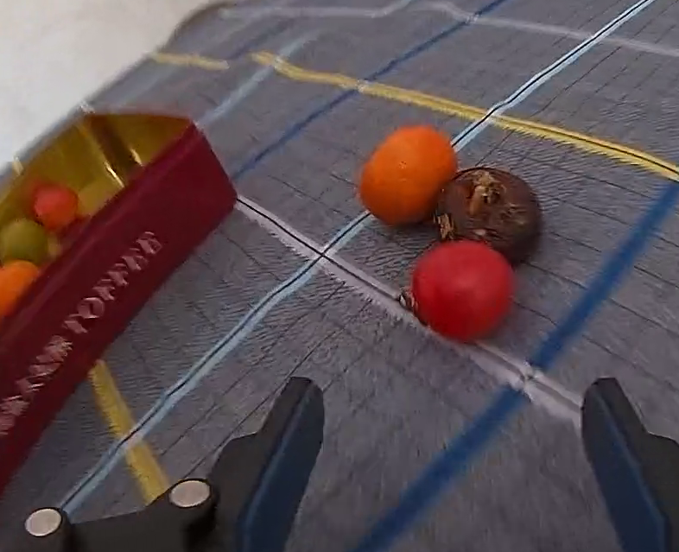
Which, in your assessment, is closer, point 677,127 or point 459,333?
point 459,333

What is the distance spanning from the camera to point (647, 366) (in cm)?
13.3

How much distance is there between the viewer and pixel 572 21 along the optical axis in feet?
0.976

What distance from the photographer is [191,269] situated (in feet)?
0.816

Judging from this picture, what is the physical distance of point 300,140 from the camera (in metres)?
0.295

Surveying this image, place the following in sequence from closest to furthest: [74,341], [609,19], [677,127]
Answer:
[677,127]
[74,341]
[609,19]

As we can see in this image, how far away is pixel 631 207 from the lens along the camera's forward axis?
0.175 meters

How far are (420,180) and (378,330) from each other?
56mm

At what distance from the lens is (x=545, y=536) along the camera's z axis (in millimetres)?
115

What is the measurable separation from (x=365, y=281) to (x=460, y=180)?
0.170 feet

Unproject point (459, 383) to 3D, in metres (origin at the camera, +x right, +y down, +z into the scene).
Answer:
(0.035, 0.033, 0.156)

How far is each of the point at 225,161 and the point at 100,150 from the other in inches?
4.95

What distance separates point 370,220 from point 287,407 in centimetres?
13.0

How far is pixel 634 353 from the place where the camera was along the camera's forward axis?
13.8 centimetres

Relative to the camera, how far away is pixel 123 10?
1.494 meters

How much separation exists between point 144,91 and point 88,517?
1.440ft

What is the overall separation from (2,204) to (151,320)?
0.192m

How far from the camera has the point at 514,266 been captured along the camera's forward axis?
6.98 inches

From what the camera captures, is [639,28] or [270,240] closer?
[270,240]

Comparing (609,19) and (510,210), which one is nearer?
(510,210)

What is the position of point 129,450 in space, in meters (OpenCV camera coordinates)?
(-0.083, 0.066, 0.187)

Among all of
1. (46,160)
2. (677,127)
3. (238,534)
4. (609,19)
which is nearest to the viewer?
(238,534)

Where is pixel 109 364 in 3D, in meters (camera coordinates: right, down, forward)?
(-0.106, 0.040, 0.225)
